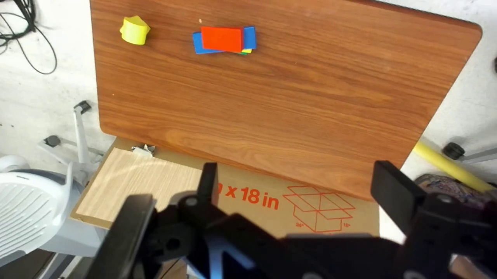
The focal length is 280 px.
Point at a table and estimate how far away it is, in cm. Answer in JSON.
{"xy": [291, 104], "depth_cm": 50.2}
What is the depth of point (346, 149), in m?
0.526
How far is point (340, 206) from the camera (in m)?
0.569
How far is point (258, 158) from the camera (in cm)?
56.9
